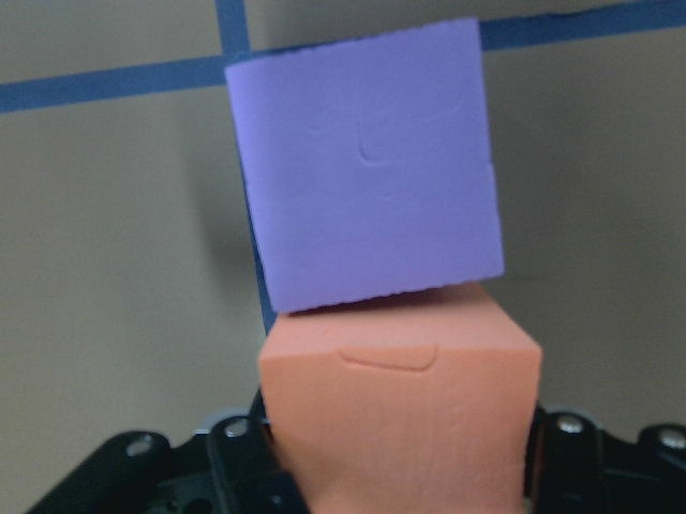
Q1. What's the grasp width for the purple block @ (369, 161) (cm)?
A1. My estimate is 5.8 centimetres.

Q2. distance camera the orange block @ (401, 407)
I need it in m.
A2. Around 0.104 metres.

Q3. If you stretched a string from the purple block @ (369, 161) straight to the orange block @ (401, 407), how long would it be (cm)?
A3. Roughly 5.5 centimetres.

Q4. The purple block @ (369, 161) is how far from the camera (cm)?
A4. 11.7 centimetres, roughly.

